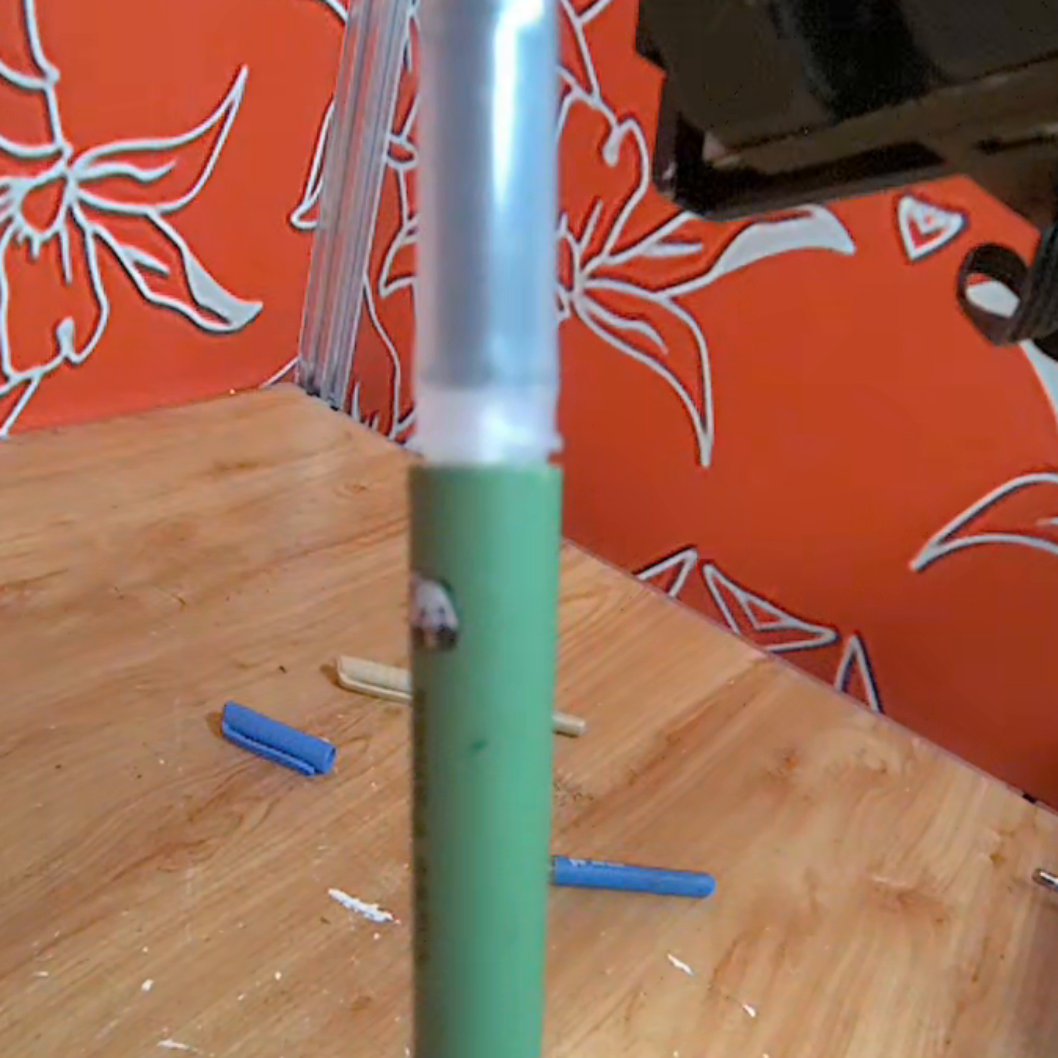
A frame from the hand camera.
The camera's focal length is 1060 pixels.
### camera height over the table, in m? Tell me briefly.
It's 0.314 meters up.

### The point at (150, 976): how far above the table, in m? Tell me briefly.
It's 0.000 meters up.

